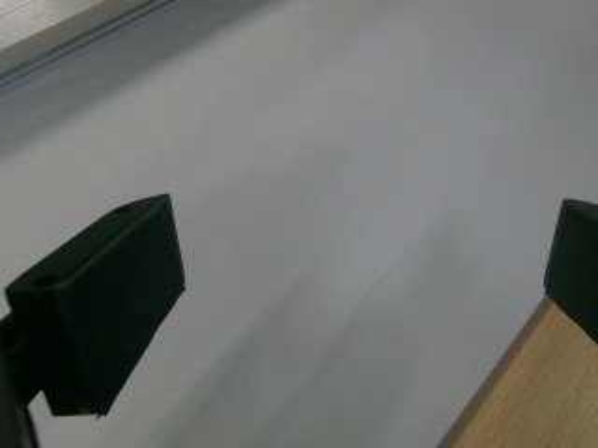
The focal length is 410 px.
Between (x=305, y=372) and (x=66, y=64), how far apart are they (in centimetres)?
18.9

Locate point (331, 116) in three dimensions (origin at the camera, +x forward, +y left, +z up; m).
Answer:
(0.181, -0.015, 0.048)

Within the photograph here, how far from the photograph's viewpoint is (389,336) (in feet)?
0.423

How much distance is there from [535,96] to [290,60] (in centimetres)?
12.0

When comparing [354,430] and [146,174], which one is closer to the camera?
[354,430]

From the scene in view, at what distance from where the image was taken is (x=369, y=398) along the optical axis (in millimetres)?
120

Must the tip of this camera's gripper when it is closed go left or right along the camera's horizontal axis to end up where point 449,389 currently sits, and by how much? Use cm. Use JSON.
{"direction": "right", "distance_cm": 3.1}

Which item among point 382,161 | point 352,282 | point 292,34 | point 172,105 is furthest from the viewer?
point 292,34

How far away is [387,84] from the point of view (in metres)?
0.191

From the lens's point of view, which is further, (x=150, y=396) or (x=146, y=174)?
(x=146, y=174)

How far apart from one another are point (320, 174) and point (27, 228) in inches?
4.40

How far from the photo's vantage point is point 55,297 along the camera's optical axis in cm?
6.7

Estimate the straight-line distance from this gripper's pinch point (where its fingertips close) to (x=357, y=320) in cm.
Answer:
4.5

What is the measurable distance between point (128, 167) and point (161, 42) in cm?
8.2

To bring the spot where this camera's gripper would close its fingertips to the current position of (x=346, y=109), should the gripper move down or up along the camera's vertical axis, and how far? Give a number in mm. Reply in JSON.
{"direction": "up", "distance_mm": 48}

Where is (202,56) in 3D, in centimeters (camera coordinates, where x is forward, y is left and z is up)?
(20.8, 4.8, 8.4)

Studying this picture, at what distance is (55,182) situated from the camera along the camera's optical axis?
171 millimetres

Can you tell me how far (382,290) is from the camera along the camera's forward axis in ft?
0.451

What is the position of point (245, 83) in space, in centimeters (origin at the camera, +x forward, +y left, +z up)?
(19.6, 2.5, 6.7)

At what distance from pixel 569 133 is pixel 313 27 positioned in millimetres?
138

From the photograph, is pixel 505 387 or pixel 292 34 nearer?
pixel 505 387

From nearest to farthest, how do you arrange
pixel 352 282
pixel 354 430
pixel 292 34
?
pixel 354 430 → pixel 352 282 → pixel 292 34

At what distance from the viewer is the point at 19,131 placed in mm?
187

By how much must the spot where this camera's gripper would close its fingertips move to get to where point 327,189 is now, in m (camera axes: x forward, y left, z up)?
(0.054, 0.003, 0.009)

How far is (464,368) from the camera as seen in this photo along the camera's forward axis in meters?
0.122

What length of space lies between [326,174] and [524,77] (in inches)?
4.52

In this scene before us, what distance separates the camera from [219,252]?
149mm
